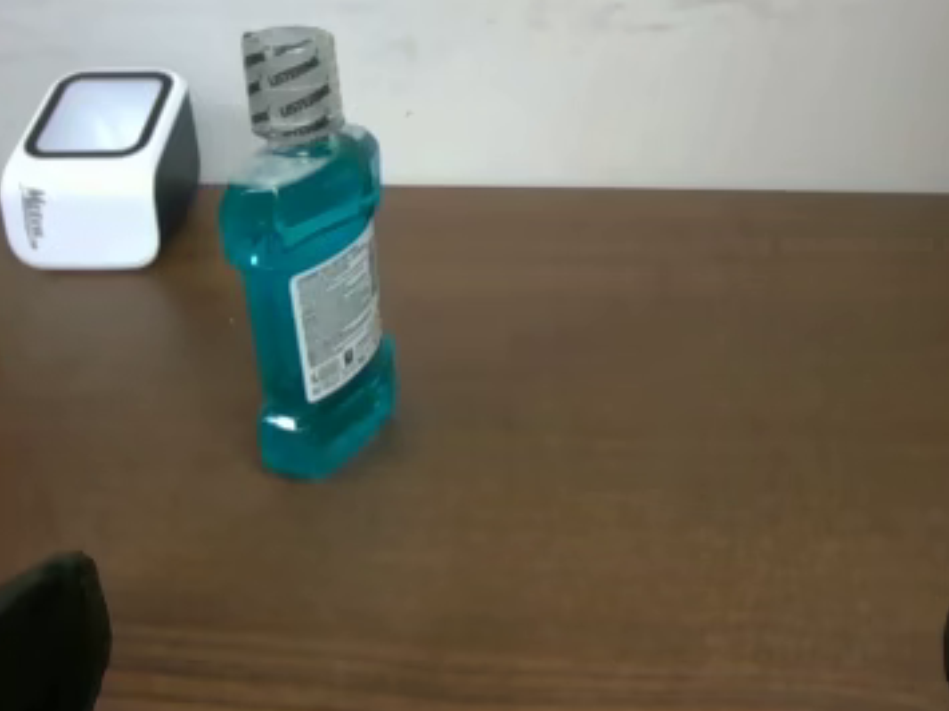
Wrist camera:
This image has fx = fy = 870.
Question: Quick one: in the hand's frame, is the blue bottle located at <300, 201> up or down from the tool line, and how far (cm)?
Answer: 2.8 down

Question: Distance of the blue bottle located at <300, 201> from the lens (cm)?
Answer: 30.1

